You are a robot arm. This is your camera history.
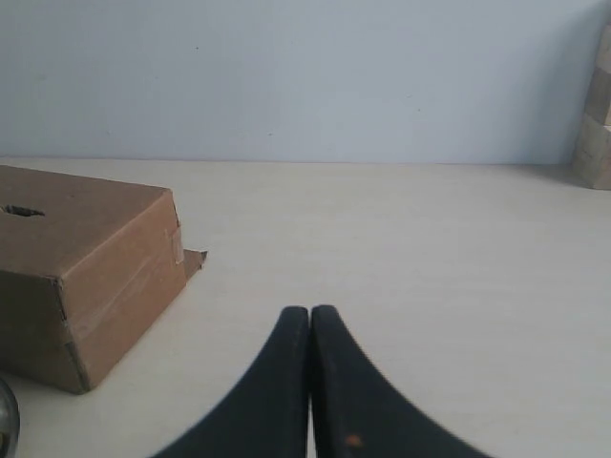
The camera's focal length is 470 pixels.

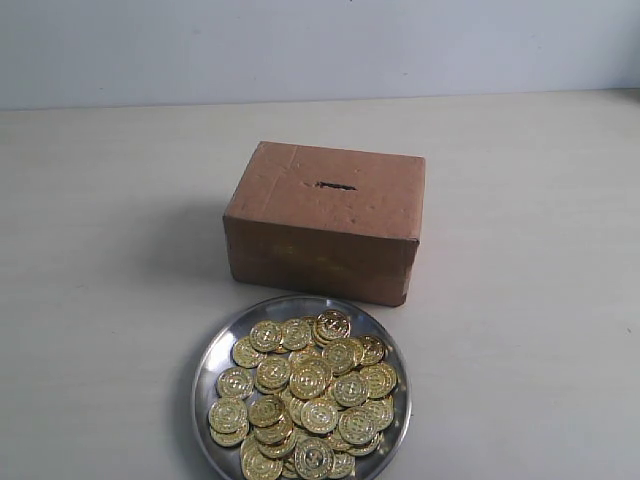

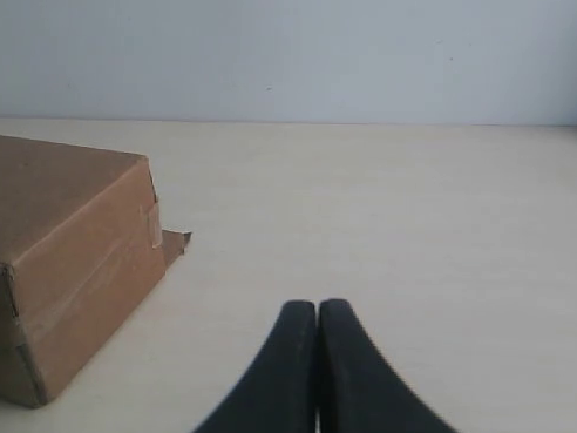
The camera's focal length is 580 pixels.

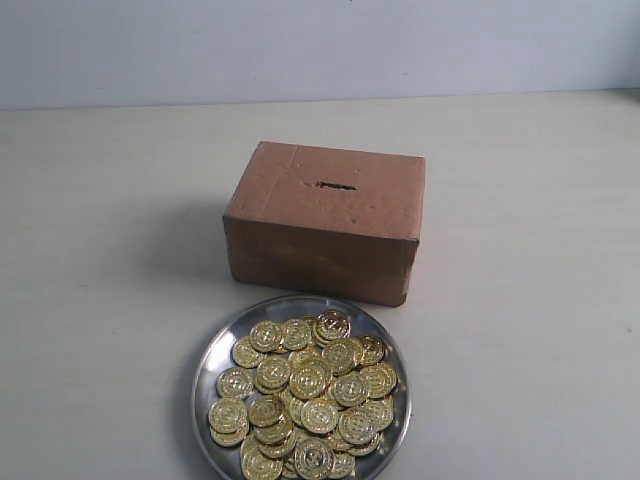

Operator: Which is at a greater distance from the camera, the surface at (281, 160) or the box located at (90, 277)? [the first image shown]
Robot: surface at (281, 160)
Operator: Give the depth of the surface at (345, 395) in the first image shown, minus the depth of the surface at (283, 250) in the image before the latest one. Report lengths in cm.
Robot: -39.8
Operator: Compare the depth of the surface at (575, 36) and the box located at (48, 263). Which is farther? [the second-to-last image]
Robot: surface at (575, 36)
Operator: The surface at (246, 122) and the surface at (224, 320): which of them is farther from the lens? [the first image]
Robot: surface at (246, 122)
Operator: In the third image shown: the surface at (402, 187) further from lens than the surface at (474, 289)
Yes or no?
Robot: yes
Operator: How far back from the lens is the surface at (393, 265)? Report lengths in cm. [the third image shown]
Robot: 45.0
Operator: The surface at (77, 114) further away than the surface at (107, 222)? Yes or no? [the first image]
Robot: yes
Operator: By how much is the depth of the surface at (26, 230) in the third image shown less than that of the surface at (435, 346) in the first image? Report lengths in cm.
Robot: 5.1
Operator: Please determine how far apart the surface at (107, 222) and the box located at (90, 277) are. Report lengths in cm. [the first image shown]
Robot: 4.6
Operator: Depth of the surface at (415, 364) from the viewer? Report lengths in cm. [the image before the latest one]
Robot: 36.7
